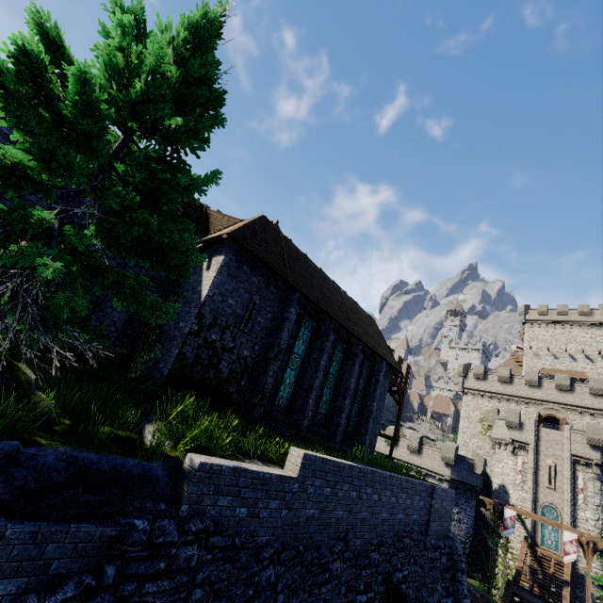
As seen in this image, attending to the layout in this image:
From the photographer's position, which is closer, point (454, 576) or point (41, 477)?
point (41, 477)

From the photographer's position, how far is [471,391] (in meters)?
42.5

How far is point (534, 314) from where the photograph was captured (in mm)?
51656

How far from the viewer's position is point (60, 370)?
28.3ft

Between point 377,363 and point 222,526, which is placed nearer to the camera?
point 222,526

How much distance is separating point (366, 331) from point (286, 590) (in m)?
14.0

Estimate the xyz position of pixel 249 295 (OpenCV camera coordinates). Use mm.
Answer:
(-2148, -252, 12383)

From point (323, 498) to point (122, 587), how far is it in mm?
5252

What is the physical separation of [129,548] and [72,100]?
664 cm

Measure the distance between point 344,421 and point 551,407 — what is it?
3517 centimetres

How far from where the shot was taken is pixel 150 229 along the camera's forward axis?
5.07 metres

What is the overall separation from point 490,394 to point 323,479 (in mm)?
41750

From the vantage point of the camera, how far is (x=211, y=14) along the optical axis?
6.56 meters

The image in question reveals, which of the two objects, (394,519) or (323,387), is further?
(323,387)

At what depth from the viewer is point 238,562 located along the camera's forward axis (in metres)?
6.30

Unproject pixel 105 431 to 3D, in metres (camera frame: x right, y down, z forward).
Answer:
(-3.89, 2.58, 6.00)

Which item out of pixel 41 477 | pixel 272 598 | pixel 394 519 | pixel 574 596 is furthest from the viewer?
pixel 574 596

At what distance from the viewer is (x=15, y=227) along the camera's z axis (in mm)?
4117

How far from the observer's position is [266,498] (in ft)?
22.9

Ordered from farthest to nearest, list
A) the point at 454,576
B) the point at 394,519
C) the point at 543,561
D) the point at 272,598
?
the point at 543,561 → the point at 454,576 → the point at 394,519 → the point at 272,598

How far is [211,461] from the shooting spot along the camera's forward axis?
6.13 meters

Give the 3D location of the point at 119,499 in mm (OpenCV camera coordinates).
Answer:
(-3028, 3294, 5008)

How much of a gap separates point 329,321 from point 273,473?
9464 mm
